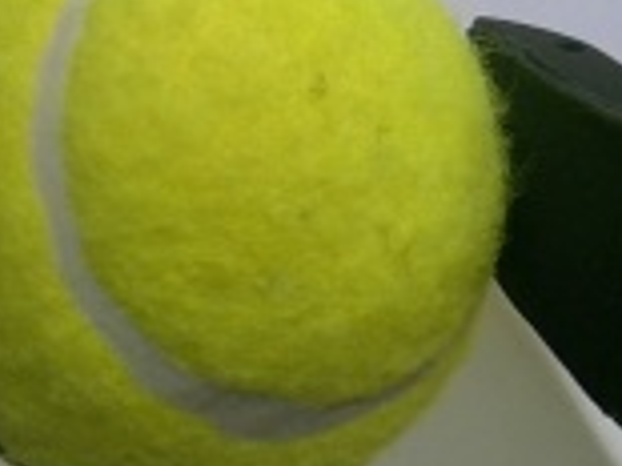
Input: Range to the spot at pixel (371, 190)?
[1] 7.7 in [2] 2.6 in [3] 4.5 in
Output: 2
Input: which one closer to camera, the spot at pixel (222, 170) or the spot at pixel (531, 363)?
[1] the spot at pixel (222, 170) [2] the spot at pixel (531, 363)
Output: 1
Input: Where along the depth axis is the spot at pixel (435, 311), counting from the camera?
[1] 2.8 in [2] 1.8 in
Output: 1
Input: Length of the straight line joining the ball @ (186, 194) and the spot at pixel (515, 118)?
[1] 1.1 in [2] 2.1 in [3] 3.9 in
Output: 2
Input: Depth to the ball @ (186, 194), please.
[1] 4.3 in [2] 2.4 in
Output: 2
Input: How far is the spot at pixel (331, 182) from where the picture was taken?
[1] 0.6 in [2] 2.5 in [3] 1.2 in [4] 5.3 in
Output: 2
Input: Is the spot at pixel (515, 118) in front of the spot at pixel (491, 391), as seen from the camera?
[1] Yes [2] No
Output: 1
Input: What distance separates the spot at pixel (531, 363) from the spot at pixel (491, 391)? Report lengths in inches.
Output: 0.6 in
